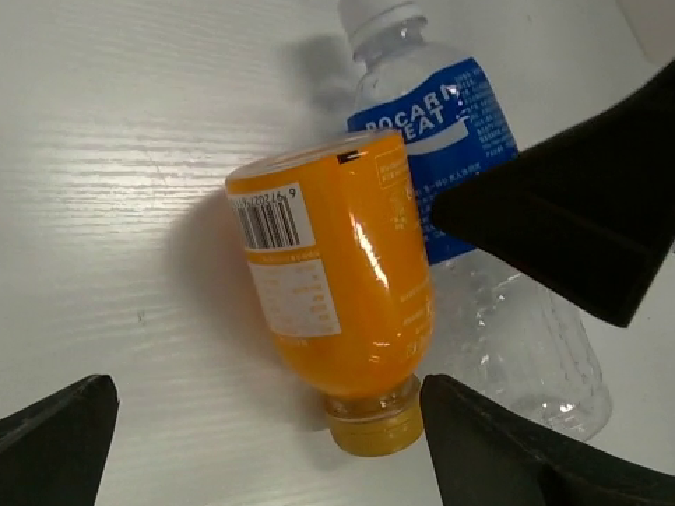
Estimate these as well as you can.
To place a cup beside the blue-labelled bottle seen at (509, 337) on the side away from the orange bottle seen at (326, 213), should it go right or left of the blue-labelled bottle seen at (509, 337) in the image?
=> Right
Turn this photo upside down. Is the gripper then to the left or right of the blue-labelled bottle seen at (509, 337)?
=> Right
